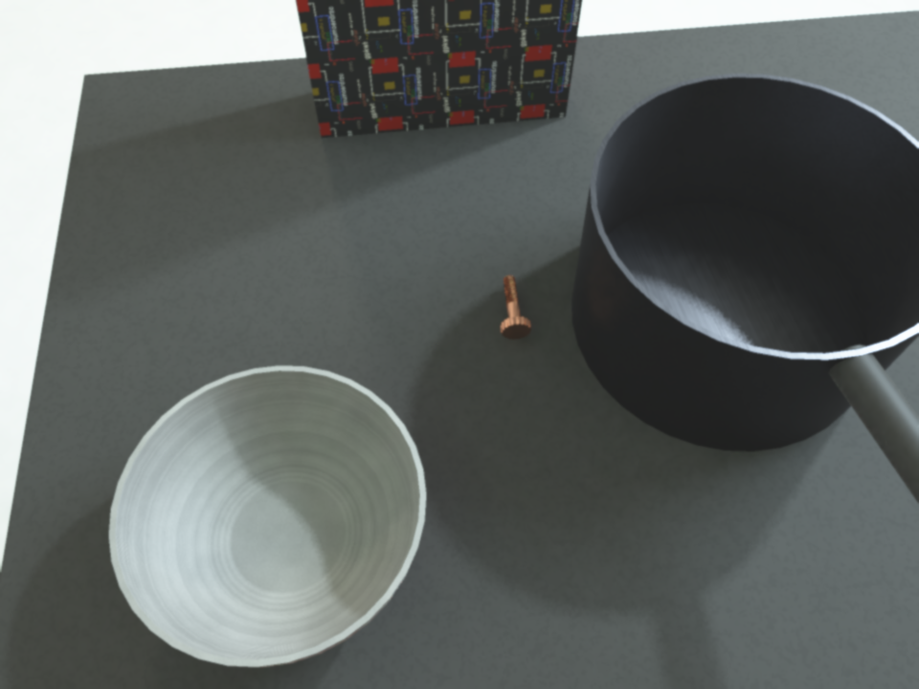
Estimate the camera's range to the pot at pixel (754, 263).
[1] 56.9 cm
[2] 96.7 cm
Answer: 1
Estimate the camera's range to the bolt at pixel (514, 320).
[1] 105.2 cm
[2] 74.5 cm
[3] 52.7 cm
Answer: 3
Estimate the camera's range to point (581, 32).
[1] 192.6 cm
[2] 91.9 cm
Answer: 1
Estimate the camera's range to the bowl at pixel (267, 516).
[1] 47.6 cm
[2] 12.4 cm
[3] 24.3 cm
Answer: 1
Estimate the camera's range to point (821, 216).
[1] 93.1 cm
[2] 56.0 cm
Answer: 2
